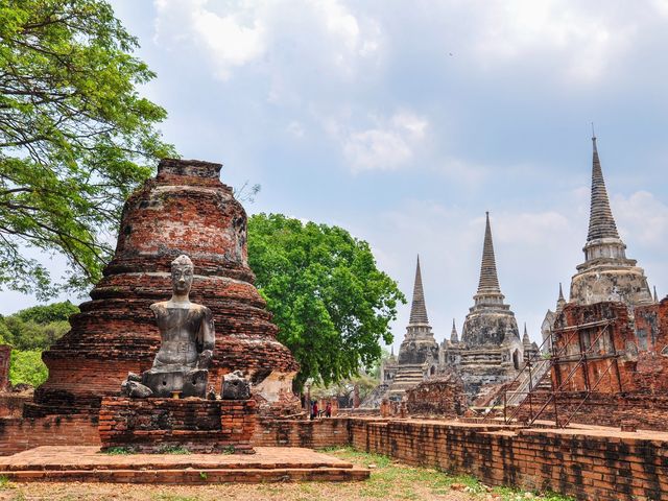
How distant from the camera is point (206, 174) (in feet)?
46.5

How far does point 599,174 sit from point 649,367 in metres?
26.6

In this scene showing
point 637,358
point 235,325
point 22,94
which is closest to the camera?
point 22,94

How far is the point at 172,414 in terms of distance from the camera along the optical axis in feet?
25.8

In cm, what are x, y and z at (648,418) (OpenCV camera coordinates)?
(695, 370, 1397)

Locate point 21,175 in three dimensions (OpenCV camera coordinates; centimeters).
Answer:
(-542, -129, 1097)

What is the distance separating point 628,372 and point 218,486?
12932 mm

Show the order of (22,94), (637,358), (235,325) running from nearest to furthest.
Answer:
(22,94) < (235,325) < (637,358)

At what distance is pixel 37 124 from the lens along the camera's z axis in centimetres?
1081

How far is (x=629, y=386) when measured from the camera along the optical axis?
51.6 ft

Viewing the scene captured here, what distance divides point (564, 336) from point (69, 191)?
528 inches

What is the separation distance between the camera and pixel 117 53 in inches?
450

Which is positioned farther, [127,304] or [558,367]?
[558,367]

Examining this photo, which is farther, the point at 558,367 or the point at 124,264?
the point at 558,367

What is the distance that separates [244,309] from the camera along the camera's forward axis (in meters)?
12.7

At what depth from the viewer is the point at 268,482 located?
618cm

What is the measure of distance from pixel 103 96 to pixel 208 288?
13.5ft

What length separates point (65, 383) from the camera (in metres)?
11.4

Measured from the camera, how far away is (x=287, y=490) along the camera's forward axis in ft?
19.2

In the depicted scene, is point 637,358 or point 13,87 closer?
point 13,87

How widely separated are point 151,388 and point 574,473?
206 inches

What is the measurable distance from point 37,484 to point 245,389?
2918mm

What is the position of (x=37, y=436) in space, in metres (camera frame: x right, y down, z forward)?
(-4.89, 3.07, 10.42)
